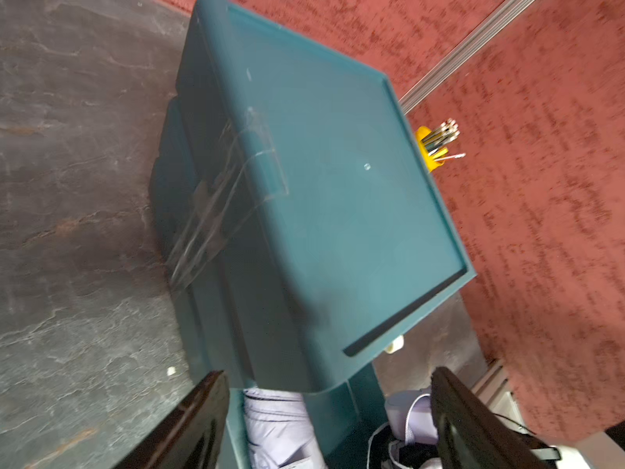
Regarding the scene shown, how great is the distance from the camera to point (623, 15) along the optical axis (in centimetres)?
46.2

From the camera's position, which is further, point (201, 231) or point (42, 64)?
point (42, 64)

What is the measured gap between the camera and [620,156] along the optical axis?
0.471 metres

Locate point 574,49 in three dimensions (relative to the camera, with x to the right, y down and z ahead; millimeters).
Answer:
(555, -367, 518)

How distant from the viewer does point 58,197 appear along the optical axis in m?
0.268

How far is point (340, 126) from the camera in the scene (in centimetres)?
18.4

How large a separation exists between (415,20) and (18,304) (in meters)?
0.783

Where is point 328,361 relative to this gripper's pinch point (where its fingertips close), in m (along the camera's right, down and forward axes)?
(0.001, 0.001, 0.017)

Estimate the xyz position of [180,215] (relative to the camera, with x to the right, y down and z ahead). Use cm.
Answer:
(-10.8, -1.4, 22.4)

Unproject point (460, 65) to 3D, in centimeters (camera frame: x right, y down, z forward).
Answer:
(40.9, -43.7, 69.7)

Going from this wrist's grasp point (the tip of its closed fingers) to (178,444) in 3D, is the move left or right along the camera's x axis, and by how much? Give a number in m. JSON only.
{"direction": "left", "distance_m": 0.040}

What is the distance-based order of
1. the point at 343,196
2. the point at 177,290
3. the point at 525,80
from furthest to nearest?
the point at 525,80, the point at 177,290, the point at 343,196

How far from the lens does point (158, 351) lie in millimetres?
267

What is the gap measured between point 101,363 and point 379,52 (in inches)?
29.59

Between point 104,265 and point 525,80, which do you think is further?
point 525,80

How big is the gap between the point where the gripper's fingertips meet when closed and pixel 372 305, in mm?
56

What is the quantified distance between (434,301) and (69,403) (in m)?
0.294

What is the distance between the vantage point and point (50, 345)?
230 millimetres

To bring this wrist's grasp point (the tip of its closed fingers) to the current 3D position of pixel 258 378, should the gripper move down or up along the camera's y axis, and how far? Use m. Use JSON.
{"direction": "down", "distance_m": 0.027}

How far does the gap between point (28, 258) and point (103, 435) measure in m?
0.155

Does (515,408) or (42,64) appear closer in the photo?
(42,64)

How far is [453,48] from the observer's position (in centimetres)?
68.2

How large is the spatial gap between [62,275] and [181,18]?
1.330ft

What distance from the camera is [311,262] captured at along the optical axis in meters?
0.127

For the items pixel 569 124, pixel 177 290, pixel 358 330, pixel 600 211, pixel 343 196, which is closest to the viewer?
pixel 358 330

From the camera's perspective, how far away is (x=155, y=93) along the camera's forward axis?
14.32 inches

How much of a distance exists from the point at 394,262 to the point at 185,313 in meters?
0.193
